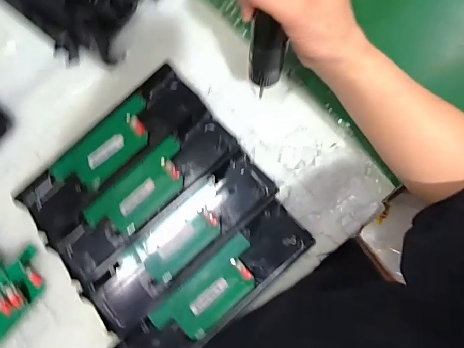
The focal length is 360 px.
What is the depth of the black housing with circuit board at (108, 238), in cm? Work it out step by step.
Edge pixels: (65, 265), (226, 131)
Real span ≈ 24.6 cm
Apparent span = √((226 − 65)² + (265 − 131)²) = 209 px
Distance = focal length × real span / apparent span = 360 × 24.6 / 209 = 42.4 cm
